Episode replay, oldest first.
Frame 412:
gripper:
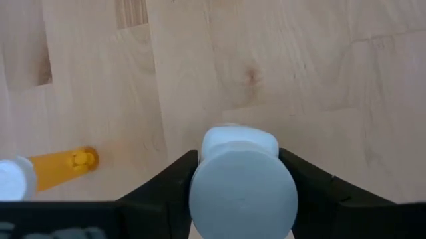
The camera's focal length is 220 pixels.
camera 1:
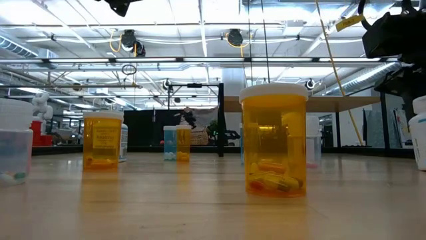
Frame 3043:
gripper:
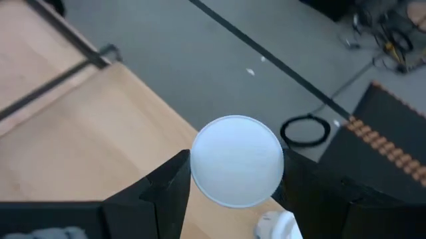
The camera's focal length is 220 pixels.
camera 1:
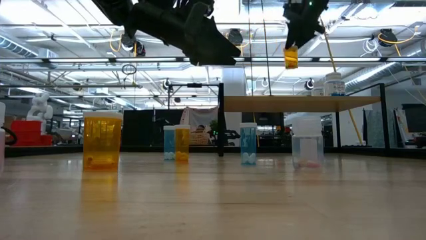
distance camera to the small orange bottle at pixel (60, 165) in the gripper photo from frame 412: 14.4 cm
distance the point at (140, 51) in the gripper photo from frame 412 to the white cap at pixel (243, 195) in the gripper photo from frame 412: 14.0 cm
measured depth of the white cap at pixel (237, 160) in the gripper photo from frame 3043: 10.5 cm
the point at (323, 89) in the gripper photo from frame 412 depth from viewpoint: 14.6 cm
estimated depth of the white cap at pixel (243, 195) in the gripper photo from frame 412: 7.4 cm
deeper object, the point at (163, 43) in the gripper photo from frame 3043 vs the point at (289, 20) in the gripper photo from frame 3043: the point at (289, 20) in the gripper photo from frame 3043
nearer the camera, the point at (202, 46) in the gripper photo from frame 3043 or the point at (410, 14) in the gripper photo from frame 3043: the point at (202, 46) in the gripper photo from frame 3043
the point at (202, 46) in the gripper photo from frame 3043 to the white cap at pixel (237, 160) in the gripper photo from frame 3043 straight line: 163.3 cm
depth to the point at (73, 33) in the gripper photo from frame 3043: 48.8 cm
